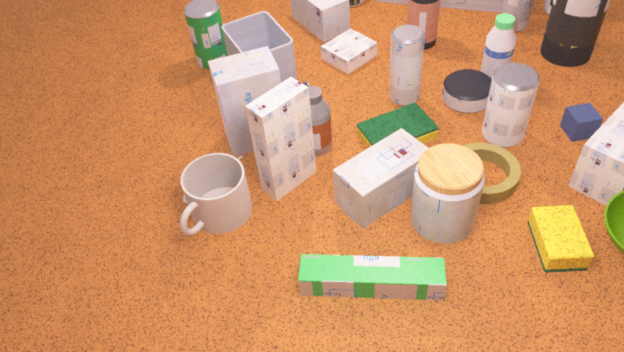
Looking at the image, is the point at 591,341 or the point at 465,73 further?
the point at 465,73

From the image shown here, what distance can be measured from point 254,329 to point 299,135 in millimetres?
279

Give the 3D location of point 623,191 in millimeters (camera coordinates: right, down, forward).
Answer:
(425, 22, 789)

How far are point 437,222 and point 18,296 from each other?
1.924 feet

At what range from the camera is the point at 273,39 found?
1.100 metres

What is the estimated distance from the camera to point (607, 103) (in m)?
0.971

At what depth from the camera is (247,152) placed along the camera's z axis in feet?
3.118

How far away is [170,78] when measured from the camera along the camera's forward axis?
1110 millimetres

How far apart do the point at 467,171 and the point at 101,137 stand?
2.080 feet

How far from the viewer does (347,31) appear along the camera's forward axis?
1.119m

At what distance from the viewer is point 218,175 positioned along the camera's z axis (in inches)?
34.53

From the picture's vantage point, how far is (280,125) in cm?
78.6

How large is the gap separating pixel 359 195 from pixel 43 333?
0.457 m

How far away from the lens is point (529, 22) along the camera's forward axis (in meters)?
1.148

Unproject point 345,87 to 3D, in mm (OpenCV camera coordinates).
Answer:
(61, -162, 1051)

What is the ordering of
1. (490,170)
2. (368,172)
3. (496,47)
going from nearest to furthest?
(368,172) < (490,170) < (496,47)
